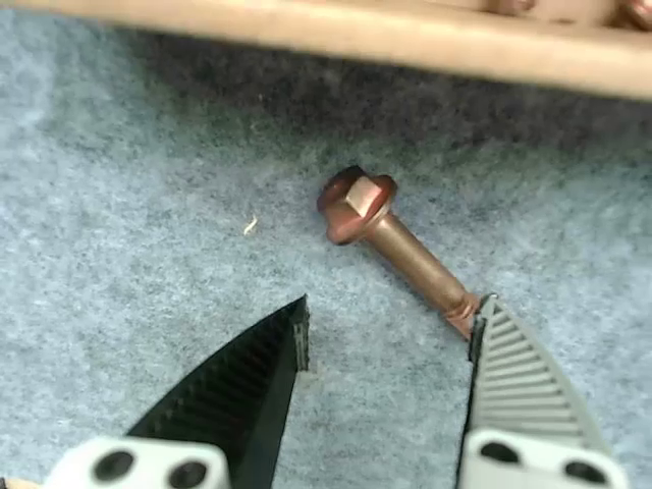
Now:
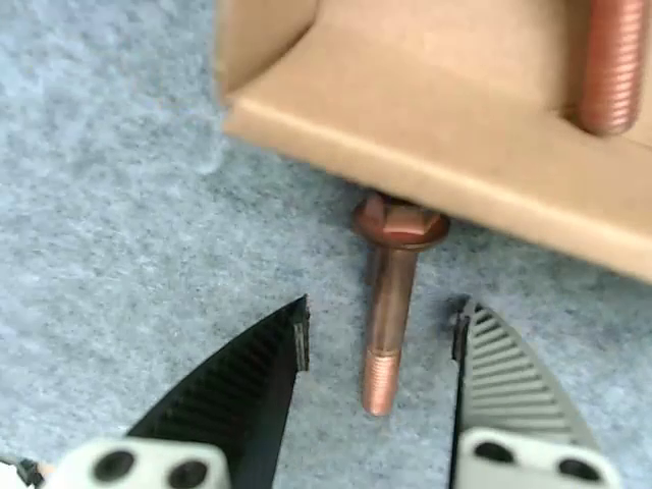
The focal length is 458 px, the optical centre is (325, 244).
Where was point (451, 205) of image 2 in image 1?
moved
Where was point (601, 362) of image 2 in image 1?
[529, 293]
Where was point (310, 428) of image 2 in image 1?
hidden
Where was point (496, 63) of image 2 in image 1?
out of view
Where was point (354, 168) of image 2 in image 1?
moved
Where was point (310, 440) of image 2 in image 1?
hidden
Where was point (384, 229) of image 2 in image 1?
moved
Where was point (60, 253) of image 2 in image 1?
out of view
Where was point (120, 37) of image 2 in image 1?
out of view
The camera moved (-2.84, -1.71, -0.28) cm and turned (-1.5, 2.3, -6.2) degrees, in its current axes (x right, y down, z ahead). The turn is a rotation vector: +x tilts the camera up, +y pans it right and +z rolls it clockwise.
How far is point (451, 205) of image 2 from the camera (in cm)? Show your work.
Same point in image 1: it moved, so can't triangulate
Depth ≈ 5.1 cm
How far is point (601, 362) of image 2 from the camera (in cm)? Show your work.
Same point in image 1: (529, 293)
Lens distortion: small
With the camera's turn undone = (529, 293) rotated by (1.5, -2.3, 6.2) degrees = (501, 301)
Disparity in x = 501 − 601 = -100 px
Pixels from centre = 501 − 325 = 176 px
Depth = (focal length × move right − pixels from centre × move ahead) ÷ disparity = (458 × (-2.84) − 176 × (-0.28)) ÷ (-100) = (-1300.72 − (-49.28)) ÷ (-100) = -1251.44 ÷ (-100) = 12.5 cm
